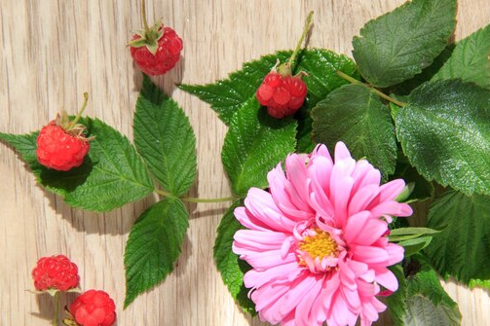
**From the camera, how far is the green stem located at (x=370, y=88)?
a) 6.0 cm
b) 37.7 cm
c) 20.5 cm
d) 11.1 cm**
b)

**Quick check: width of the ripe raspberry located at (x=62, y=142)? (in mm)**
18 mm

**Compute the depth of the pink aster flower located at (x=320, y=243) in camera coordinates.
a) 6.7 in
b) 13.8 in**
b)

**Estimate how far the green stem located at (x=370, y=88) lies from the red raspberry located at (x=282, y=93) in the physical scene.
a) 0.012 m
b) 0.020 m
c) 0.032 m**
c)

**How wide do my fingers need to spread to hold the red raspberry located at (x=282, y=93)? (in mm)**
18 mm

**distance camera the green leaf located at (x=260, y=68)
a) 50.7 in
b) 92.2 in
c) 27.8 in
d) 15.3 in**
d)

